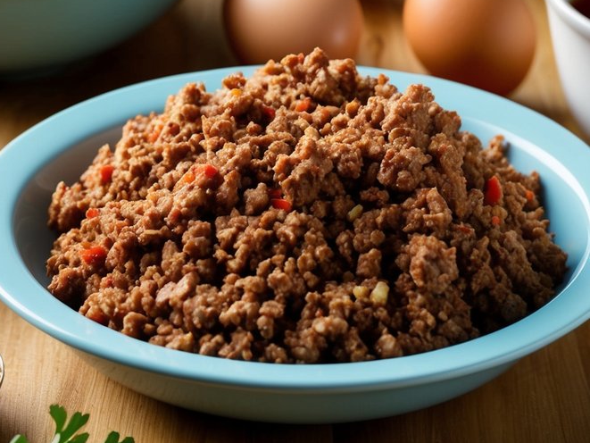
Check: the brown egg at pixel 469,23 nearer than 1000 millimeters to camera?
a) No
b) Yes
b)
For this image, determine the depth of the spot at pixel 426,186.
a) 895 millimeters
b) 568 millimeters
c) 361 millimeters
b)
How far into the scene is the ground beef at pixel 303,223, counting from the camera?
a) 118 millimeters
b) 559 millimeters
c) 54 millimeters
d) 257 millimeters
b)
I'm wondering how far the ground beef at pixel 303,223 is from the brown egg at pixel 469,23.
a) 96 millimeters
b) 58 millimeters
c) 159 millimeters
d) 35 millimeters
c)
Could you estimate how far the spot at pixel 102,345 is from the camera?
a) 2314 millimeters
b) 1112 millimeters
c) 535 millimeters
c)
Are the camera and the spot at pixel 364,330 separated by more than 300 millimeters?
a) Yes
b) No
a)
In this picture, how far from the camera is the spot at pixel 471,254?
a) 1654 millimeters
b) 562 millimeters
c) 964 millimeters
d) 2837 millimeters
b)
